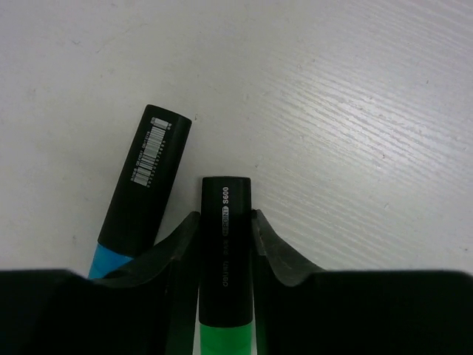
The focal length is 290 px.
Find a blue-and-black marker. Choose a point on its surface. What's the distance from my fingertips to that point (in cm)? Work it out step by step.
Where the fingertips would meet: pixel (227, 217), depth ≈ 14.9 cm
Blue-and-black marker: pixel (131, 222), depth ≈ 13.9 cm
Forward = object depth - fingertip depth = 13.9 - 14.9 = -1.0 cm
Right of the fingertips ≈ -4.5 cm
Down from the fingertips ≈ 0.1 cm
Total distance = sqrt(forward^2 + right^2 + down^2) = sqrt((-1.0)^2 + (-4.5)^2 + 0.1^2) = 4.6 cm
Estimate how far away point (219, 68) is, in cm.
14.4
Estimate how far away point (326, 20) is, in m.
0.14
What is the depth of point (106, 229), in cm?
14.1
